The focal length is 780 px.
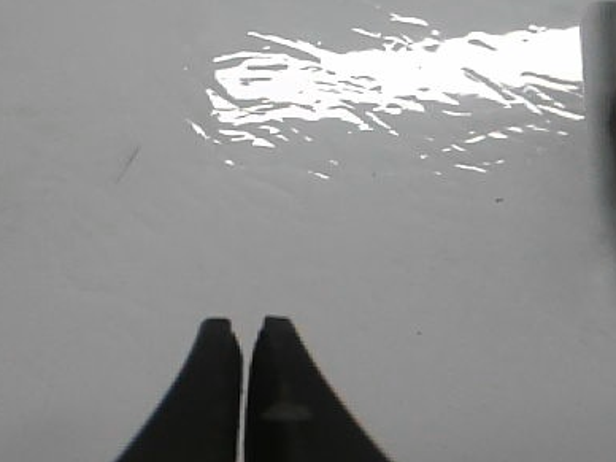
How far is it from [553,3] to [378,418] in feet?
0.61

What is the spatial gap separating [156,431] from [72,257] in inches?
7.65

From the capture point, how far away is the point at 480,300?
27.7cm

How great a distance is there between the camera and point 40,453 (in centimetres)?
24.1

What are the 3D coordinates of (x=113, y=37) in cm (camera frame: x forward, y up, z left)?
(29.6, 7.5, 7.6)

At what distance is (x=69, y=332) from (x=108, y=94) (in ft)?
0.30

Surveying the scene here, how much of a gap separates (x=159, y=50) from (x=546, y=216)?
158 mm

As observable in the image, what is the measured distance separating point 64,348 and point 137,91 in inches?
3.91

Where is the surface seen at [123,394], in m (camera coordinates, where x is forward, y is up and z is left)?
(0.250, -0.051, 0.059)

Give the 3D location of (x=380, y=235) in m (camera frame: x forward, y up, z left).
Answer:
(0.283, -0.001, -0.026)

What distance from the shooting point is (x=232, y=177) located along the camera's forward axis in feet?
0.93

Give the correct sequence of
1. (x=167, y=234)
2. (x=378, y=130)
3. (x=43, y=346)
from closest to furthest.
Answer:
(x=43, y=346), (x=167, y=234), (x=378, y=130)

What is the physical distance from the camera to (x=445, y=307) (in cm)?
27.5

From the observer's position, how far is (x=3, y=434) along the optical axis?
241mm

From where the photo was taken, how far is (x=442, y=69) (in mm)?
312

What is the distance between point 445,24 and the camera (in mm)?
318

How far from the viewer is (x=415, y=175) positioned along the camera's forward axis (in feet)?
0.97

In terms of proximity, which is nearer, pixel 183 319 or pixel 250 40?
pixel 183 319

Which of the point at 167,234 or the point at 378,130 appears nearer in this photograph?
the point at 167,234

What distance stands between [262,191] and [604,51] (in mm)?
153

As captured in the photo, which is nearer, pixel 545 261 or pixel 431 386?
pixel 431 386

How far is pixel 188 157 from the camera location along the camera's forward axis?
0.933 feet

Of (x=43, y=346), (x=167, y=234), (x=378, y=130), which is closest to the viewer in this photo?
(x=43, y=346)
